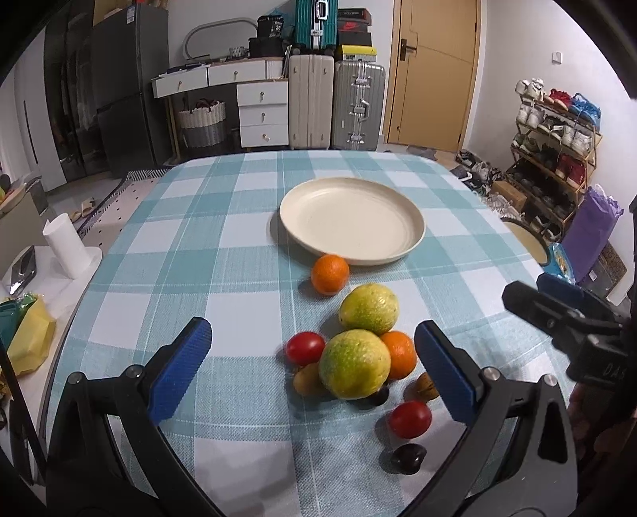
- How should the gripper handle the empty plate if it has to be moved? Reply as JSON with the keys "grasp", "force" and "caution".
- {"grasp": "pinch the rim from one side", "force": "firm but gentle", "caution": "keep it level and avoid knocking the nearby fruit"}
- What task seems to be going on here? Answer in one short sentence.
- The gripper seems to be about to pick up items from the table, perhaps to put them on the plate.
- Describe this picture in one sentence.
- A two-jawed black gripper with blue pads faces a table with a checked cloth, an empty cream plate and a group of fruit-like items, in a room with suitcases, white drawers and a shoe rack.
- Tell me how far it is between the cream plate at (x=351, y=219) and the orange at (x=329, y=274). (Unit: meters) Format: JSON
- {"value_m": 0.16}
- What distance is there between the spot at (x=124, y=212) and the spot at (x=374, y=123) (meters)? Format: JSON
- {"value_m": 2.10}
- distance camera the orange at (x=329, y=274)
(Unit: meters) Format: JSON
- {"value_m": 0.27}
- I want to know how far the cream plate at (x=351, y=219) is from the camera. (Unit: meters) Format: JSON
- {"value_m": 0.41}
